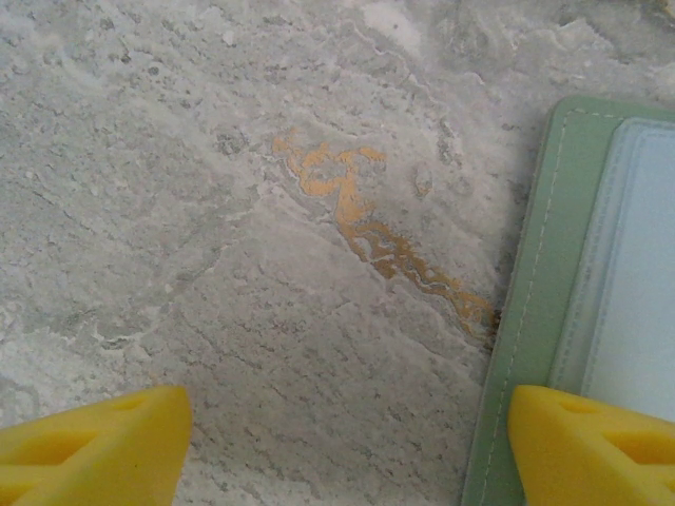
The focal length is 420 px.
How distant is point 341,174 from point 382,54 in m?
0.030

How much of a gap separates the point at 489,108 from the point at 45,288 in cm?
12.2

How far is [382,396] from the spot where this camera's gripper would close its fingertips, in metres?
0.011

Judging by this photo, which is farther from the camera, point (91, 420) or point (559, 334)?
point (559, 334)

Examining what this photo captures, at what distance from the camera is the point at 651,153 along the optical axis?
0.294 ft

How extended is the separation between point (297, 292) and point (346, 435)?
0.037 meters

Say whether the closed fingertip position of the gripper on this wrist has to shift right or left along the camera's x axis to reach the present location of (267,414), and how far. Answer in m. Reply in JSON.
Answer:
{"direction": "left", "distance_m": 0.020}

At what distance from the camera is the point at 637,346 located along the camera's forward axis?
93 mm

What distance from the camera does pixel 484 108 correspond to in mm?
96

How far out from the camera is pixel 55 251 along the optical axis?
0.354ft

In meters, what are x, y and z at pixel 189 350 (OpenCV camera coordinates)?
(-0.039, 0.025, 0.105)

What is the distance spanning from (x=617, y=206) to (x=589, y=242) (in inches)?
0.40

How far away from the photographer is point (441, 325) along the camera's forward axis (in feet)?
0.322

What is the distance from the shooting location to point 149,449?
7.6 cm

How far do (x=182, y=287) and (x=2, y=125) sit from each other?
66 mm

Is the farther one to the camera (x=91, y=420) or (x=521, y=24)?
(x=521, y=24)

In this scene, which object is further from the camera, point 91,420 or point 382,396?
point 382,396

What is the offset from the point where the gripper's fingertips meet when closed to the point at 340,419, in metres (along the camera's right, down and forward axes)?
(-0.002, 0.006, 0.008)

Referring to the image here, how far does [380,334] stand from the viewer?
10.0 cm

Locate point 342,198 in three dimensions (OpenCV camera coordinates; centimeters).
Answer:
(0.0, -1.3, 10.0)

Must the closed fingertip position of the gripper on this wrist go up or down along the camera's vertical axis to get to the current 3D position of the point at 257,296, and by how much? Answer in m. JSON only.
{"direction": "up", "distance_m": 0.024}

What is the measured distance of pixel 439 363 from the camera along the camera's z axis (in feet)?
0.323

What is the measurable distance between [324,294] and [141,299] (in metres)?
0.047

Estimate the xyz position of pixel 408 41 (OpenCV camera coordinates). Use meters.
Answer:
(0.016, -0.050, 0.098)

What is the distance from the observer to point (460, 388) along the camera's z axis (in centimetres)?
9.8
